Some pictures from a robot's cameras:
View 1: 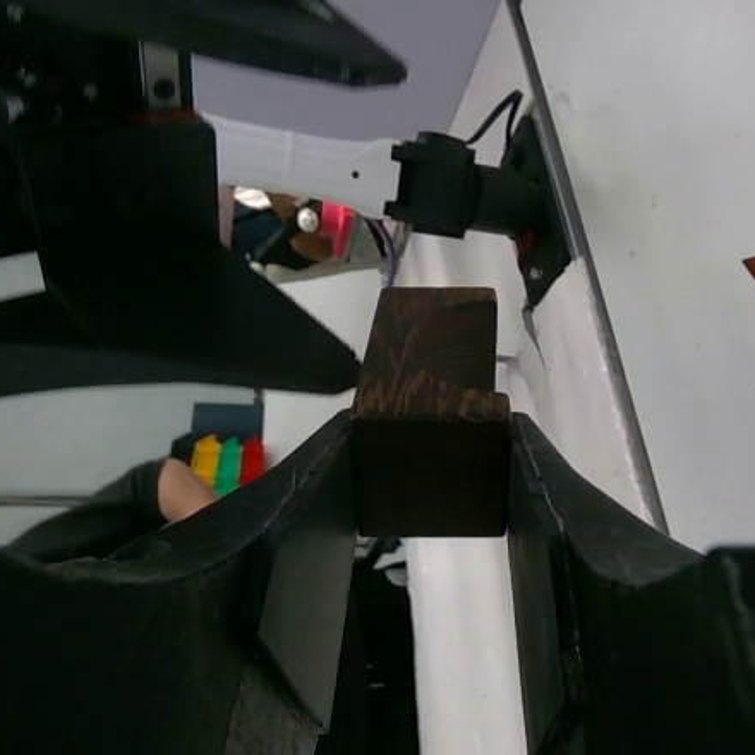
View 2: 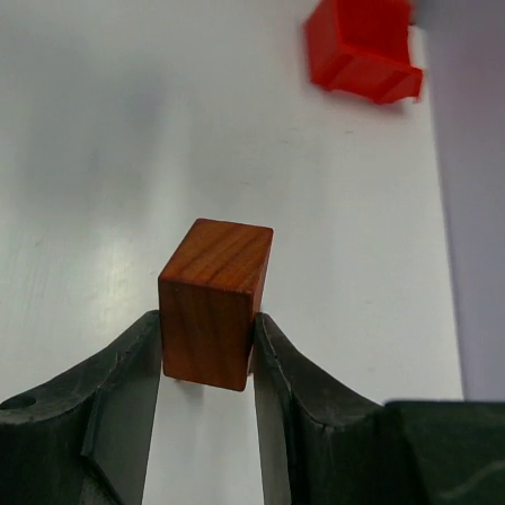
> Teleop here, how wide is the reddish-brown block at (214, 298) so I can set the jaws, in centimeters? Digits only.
3.1
